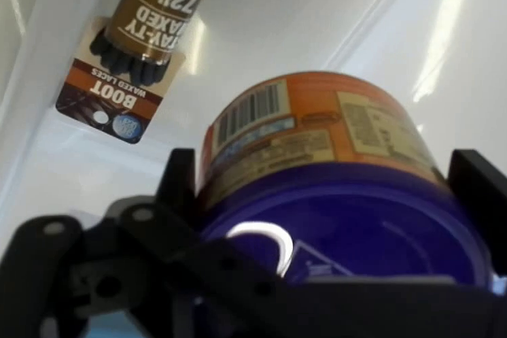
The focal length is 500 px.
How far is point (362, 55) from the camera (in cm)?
27.2
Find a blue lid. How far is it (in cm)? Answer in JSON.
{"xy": [341, 185], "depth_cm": 12.5}
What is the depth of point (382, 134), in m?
0.142
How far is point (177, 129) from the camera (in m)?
0.295
